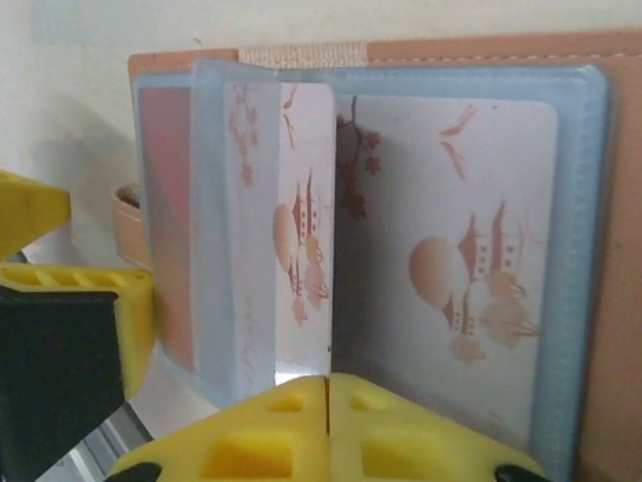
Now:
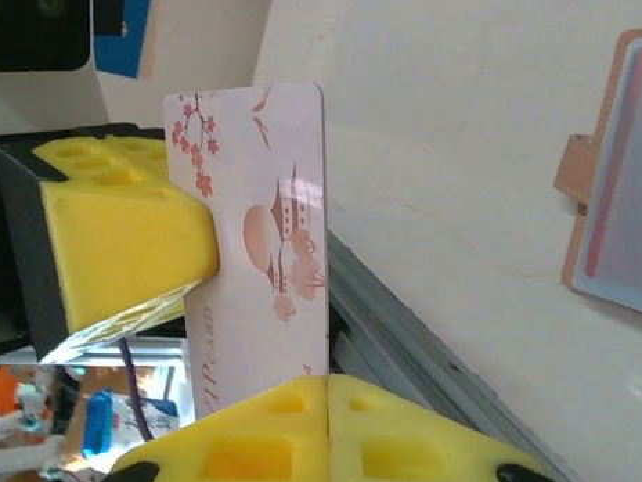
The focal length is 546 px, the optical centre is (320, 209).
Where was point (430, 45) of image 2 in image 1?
[37, 12]
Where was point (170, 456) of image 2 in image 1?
on the gripper
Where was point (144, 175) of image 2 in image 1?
moved
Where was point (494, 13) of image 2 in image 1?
out of view
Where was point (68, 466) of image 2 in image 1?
out of view
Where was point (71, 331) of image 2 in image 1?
moved
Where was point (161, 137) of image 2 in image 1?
moved
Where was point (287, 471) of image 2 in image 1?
on the gripper
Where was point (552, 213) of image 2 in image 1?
hidden
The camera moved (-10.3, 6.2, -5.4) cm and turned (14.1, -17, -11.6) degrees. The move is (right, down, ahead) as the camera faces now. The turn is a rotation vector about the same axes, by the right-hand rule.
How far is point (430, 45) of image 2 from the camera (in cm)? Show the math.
In image 1: (37, 12)
Lens distortion: small
With the camera's turn undone = (37, 12) rotated by (-14.1, 17, 11.6) degrees = (255, 135)
Shift in x = 255 - 430 = -175 px
Pixels from centre = 255 - 320 = -65 px
Depth = (focal length * move right - pixels from centre * move ahead) / shift = (546 * (-10.3) - (-65) * (-5.4)) / (-175) = (-5623.8 - 351) / (-175) = -5974.8 / (-175) = 34.1 cm
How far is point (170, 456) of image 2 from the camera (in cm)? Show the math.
In image 1: it moves with the camera, so can't triangulate
Depth: about 6.5 cm
